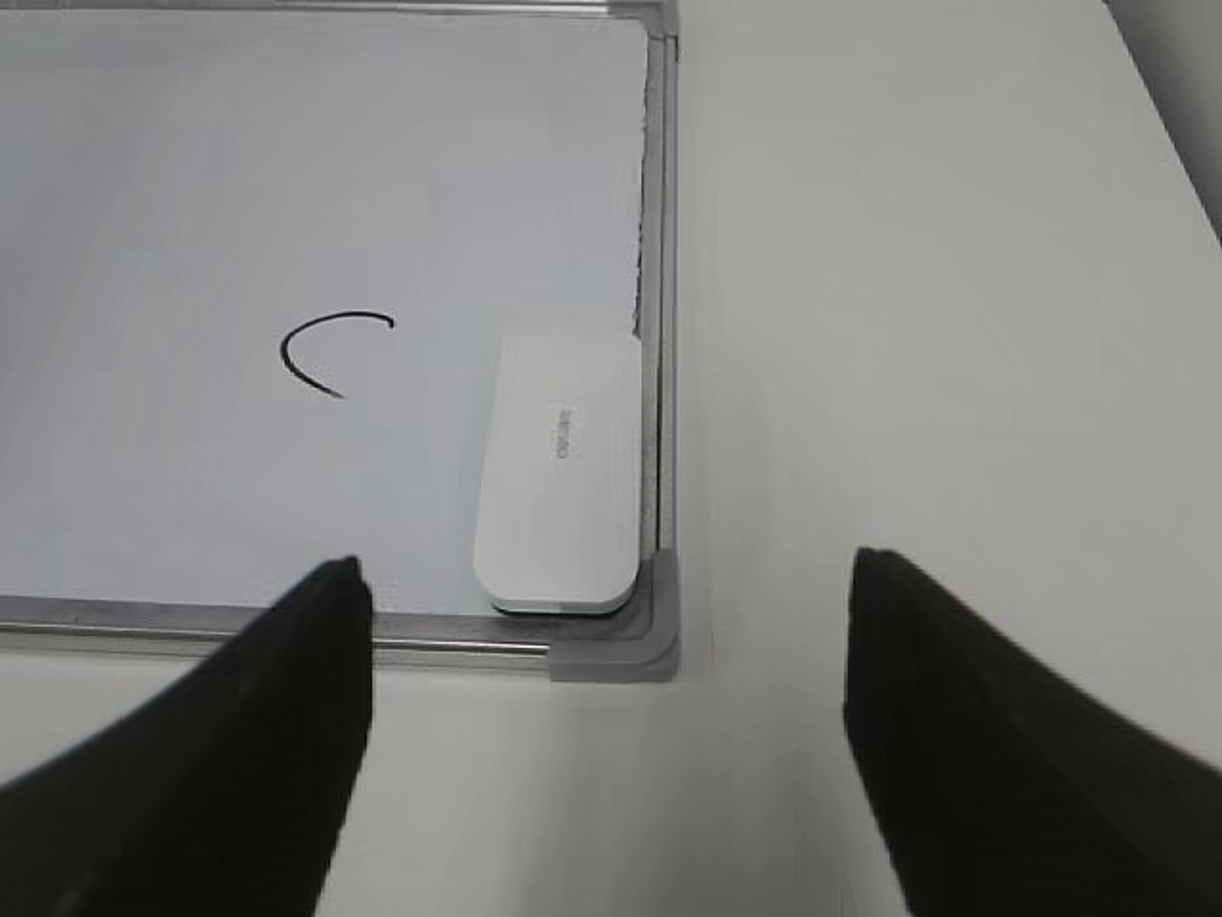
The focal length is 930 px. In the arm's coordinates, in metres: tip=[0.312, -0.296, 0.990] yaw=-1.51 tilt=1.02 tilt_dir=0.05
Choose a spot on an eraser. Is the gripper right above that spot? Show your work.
Eraser: pixel (558, 474)
Spot straight below the gripper: (583, 883)
Error right in the picture: about -0.011 m
Error up in the picture: about 0.150 m
Picture right, in the arm's axes = (cos(yaw), sin(yaw)) = (cos(-1.51), sin(-1.51)) = (0.061, -0.998)
Picture up, in the arm's axes = (-sin(yaw), cos(yaw)) = (0.998, 0.061)
Move = error right * picture right + error up * picture up = -0.011 * (0.061, -0.998) + 0.150 * (0.998, 0.061) = (0.149, 0.020) m
Goal = tip + move = (0.312, -0.296) + (0.149, 0.020) = (0.461, -0.276) m
Distance to move = sqrt(0.149^2 + 0.020^2) = 0.150 m
Lined up (within 0.02 m)? 0.150 >= 0.02, so no
